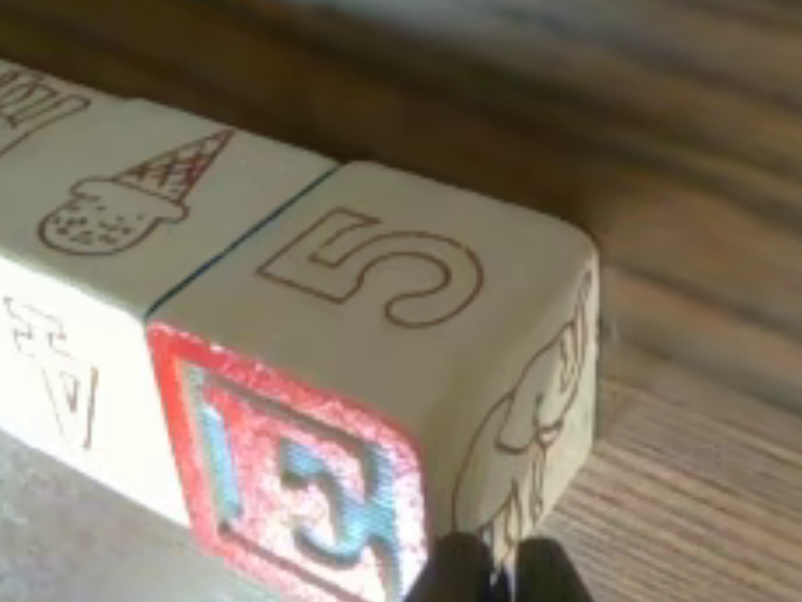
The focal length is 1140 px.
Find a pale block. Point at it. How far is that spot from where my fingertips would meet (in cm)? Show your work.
Where the fingertips would meet: at (491, 591), depth ≈ 9.5 cm
Pale block: at (376, 351), depth ≈ 9.8 cm
Forward = object depth - fingertip depth = 9.8 - 9.5 = 0.3 cm
Right of the fingertips ≈ -1.0 cm
Down from the fingertips ≈ -2.0 cm
Straight-line distance = √(forward² + right² + down²) = √(0.3² + (-1.0)² + (-2.0)²) = 2.3 cm
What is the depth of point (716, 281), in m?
0.105
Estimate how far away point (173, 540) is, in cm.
18.9
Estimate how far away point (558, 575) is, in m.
0.084
